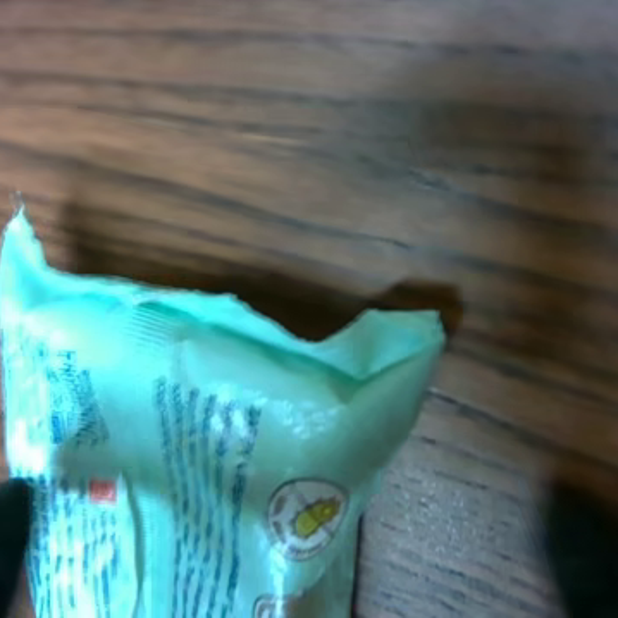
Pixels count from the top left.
Query: In the gripper's own coordinates, how far up or down is the green packet from its approach axis? No need to be exact.
Result: Up 2 cm
Query: Left or right of the claw is the green packet?
Result: Left
